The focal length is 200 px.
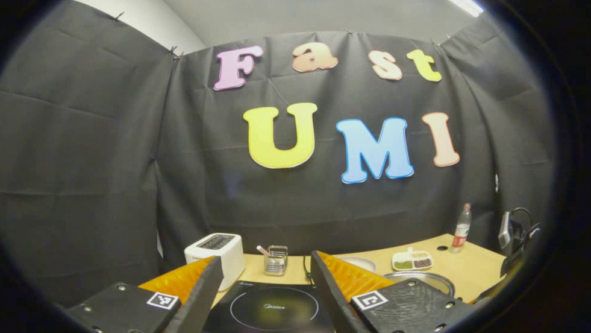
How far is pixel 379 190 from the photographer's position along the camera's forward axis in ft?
2.751

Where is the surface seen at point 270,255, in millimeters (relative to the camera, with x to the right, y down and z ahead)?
(-80, 375, 641)

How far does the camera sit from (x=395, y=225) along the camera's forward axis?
32.19 inches

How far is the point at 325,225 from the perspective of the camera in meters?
0.846

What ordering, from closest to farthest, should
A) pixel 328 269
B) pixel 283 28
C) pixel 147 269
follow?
pixel 328 269 < pixel 147 269 < pixel 283 28

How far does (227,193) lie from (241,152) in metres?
0.232

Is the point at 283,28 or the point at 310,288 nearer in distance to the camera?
the point at 310,288

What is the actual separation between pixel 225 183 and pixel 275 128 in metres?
0.387

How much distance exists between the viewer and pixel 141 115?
761mm

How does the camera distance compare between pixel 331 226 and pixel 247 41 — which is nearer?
pixel 331 226

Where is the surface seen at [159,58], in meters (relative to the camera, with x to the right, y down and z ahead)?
(-0.887, -0.846, 0.864)

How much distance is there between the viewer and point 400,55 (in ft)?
3.023

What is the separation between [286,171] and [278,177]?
0.047 meters

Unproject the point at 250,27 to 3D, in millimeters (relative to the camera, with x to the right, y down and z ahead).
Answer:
(-511, -2129, 1905)

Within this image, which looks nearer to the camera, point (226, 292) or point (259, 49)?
point (226, 292)

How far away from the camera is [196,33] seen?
1813 mm

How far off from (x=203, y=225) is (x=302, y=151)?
2.141 feet

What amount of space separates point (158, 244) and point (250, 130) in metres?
0.899

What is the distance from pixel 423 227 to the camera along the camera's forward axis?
0.795 m

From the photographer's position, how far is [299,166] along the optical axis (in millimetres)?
866

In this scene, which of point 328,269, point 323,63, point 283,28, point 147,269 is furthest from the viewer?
point 283,28

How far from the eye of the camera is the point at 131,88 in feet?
2.203

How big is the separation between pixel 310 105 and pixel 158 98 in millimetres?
902
